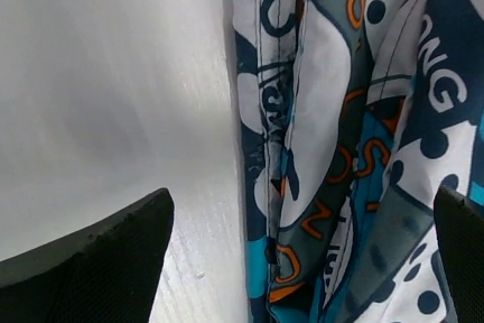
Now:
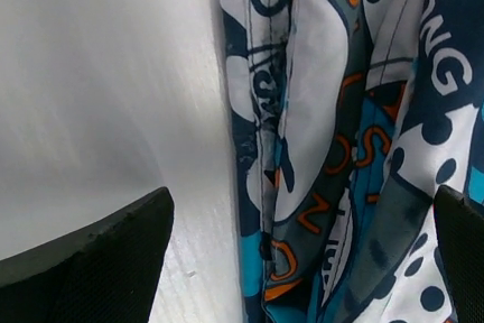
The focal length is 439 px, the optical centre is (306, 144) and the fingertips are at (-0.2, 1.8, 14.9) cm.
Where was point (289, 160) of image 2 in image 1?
[295, 170]
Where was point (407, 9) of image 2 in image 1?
[406, 30]
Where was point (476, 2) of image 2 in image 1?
[470, 26]
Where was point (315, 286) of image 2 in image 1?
[317, 289]
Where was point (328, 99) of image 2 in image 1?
[332, 114]
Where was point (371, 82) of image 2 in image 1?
[371, 97]
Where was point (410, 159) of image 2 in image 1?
[409, 172]
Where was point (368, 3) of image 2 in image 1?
[369, 24]
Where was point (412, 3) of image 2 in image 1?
[411, 24]
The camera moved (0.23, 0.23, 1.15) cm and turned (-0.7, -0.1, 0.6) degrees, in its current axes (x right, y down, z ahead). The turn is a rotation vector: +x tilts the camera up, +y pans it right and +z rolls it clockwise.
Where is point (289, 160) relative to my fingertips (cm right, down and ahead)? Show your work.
In image 1: (295, 170)
Lens distortion: small
Without the rotation = (295, 170) rotated by (0.7, 0.1, -0.6) degrees = (296, 165)
Parallax in x = 296 − 289 = 7 px, too small to triangulate
Depth ≈ 16.0 cm
Right of the camera = (x − centre x) × depth / focal length = (289 − 306) × 16.0 / 439 = -0.6 cm
Down from the camera = (y − centre y) × depth / focal length = (160 − 144) × 16.0 / 439 = 0.6 cm
From the fingertips = (right, down, depth) − fingertips = (-0.6, 0.6, 16.0) − (-0.2, 1.8, 14.9) = (-0.4, -1.2, 1.1) cm
Between the fingers? no
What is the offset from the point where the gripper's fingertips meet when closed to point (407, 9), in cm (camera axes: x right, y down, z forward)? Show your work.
In image 1: (406, 30)
Lens distortion: small
Without the rotation = (406, 30) rotated by (0.7, 0.1, -0.6) degrees = (406, 23)
Parallax in y = 23 − 9 = 14 px
Pixels from centre = 23 − 144 = -121 px
Depth = (focal length × move down − pixels from centre × move ahead) / parallax = (439 × 0.23 − (-121) × 1.15) / 14 = (100.97 − (-139.15)) / 14 = 240.12 / 14 = 17.2 cm
Right of the camera = (x − centre x) × depth / focal length = (407 − 306) × 17.2 / 439 = 4.0 cm
Down from the camera = (y − centre y) × depth / focal length = (9 − 144) × 17.2 / 439 = -5.3 cm
From the fingertips = (right, down, depth) − fingertips = (4.0, -5.3, 17.2) − (-0.2, 1.8, 14.9) = (4.2, -7.1, 2.3) cm
Between the fingers? no
